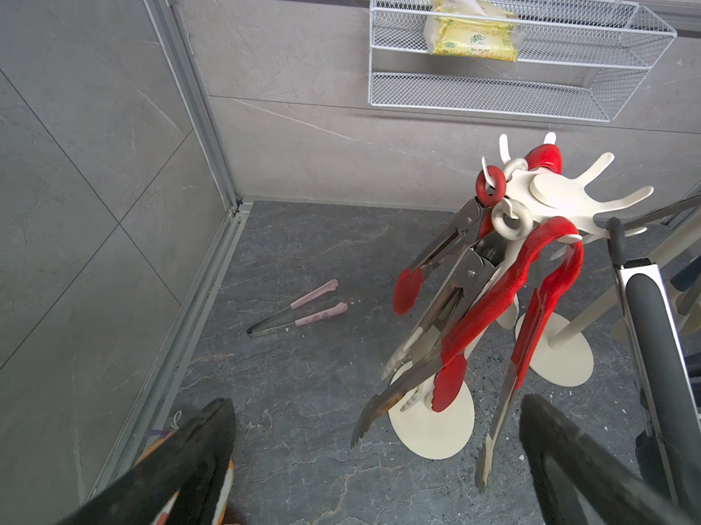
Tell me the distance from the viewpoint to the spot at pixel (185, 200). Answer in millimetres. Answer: Approx. 639 millimetres.
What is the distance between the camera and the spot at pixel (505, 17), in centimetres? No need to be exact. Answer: Approx. 39 centimetres.
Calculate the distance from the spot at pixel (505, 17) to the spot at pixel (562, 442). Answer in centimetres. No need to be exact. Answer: Approx. 52 centimetres.
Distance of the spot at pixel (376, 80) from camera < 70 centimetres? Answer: Yes.
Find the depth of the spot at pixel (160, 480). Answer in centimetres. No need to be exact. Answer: Approx. 7 centimetres.
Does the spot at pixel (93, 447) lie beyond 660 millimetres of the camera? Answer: No.
